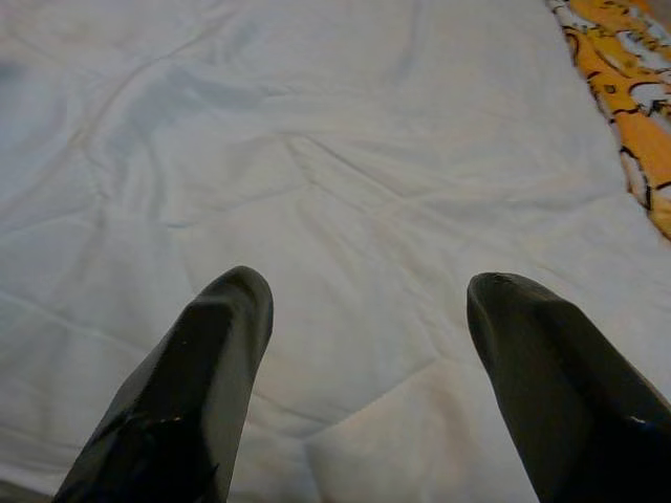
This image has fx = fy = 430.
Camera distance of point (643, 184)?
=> 42 centimetres.
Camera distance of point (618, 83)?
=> 56 centimetres.
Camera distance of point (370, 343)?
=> 22 centimetres.
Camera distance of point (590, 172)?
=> 41 centimetres.
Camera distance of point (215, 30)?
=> 29 centimetres.
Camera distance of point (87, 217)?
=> 19 centimetres.
